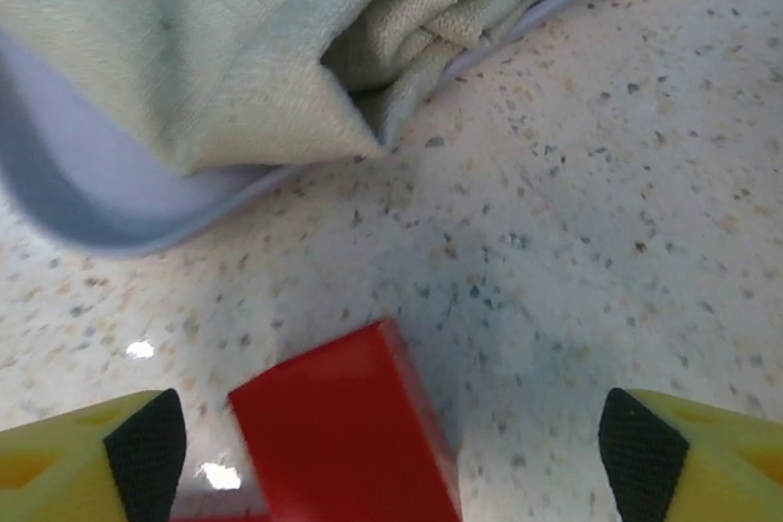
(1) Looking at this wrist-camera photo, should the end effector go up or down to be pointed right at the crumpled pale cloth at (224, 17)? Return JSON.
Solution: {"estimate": "up"}
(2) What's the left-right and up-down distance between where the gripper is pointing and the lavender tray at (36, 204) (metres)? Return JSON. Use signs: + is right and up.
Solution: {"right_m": -0.085, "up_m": 0.021}
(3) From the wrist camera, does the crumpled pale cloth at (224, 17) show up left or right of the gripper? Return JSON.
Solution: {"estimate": "left"}
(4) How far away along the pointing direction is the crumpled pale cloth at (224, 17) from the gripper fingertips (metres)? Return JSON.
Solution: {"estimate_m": 0.053}
